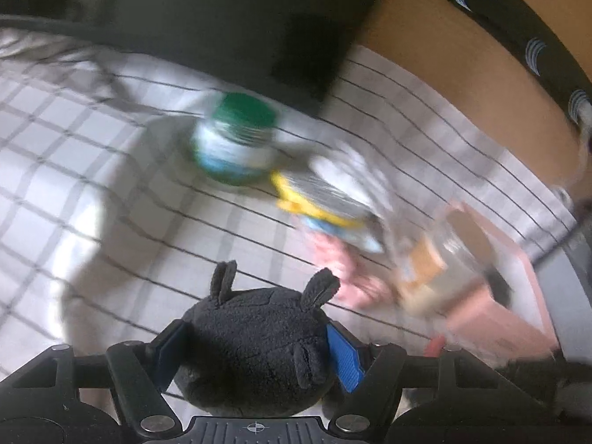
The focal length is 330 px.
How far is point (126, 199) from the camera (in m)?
0.253
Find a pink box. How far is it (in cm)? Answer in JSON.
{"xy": [519, 331], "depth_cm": 29.7}
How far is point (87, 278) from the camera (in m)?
0.211
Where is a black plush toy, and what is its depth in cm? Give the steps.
Location: (257, 357)
Endpoints: (190, 335), (328, 346)
Apparent span = sqrt((328 - 190)**2 + (346 - 335)**2) = 138 px
Actual span ~ 5.5 cm
Depth = focal length * actual span / apparent span = 330 * 5.5 / 138 = 13.2 cm
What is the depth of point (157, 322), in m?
0.222
